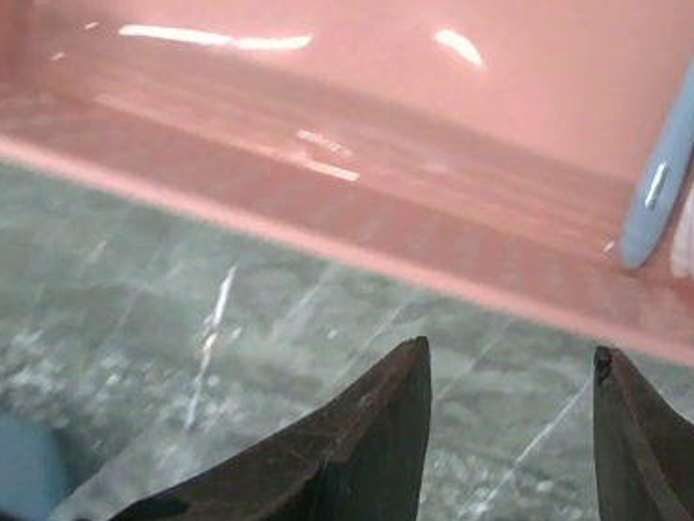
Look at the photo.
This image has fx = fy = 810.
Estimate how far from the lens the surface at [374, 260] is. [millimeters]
227 millimeters
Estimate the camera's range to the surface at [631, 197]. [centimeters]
28.8 centimeters
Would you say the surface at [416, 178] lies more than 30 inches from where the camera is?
no
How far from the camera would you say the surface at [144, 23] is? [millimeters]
311 millimeters
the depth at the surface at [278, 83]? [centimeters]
30.6 centimeters
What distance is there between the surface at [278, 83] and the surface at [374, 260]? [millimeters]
106 millimeters
